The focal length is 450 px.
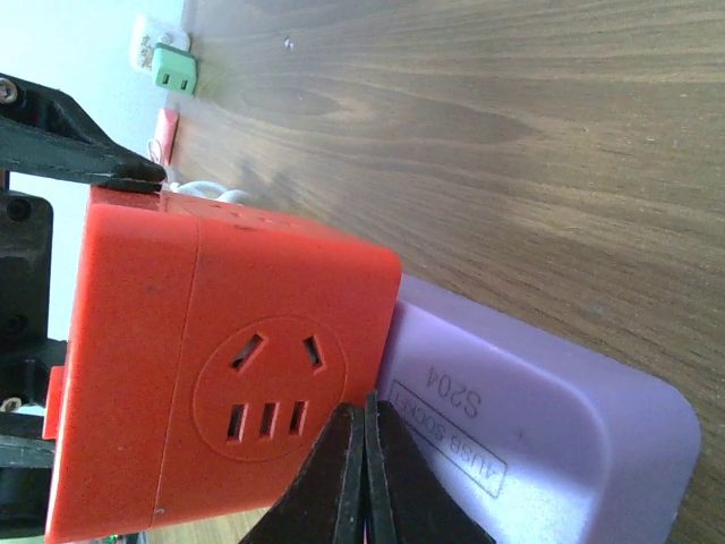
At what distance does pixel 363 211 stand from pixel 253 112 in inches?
6.63

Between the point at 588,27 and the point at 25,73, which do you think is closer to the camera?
the point at 588,27

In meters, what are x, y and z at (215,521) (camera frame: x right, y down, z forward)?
(-0.091, 0.152, 0.269)

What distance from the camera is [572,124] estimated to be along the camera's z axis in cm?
10.4

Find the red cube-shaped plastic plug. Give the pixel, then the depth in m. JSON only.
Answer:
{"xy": [227, 385], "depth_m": 0.081}

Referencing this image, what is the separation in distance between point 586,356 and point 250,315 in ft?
0.22

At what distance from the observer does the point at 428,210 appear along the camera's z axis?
0.467 ft

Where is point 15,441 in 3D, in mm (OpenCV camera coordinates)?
(-80, 38, 100)

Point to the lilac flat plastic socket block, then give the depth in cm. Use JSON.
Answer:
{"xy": [532, 431], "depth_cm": 7.3}

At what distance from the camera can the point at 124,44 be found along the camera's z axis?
622 millimetres

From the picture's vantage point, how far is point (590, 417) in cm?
6.7

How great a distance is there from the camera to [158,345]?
7.2 centimetres

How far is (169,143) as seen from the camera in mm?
535

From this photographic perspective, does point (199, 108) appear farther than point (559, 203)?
Yes

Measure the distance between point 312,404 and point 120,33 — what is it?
719 millimetres

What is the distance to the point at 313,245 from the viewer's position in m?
0.09

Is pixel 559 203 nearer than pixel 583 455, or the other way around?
pixel 583 455

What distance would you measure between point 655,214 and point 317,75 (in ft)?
0.59

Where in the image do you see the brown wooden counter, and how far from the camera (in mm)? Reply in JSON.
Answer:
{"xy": [510, 136], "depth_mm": 119}

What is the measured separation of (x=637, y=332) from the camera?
0.286 feet
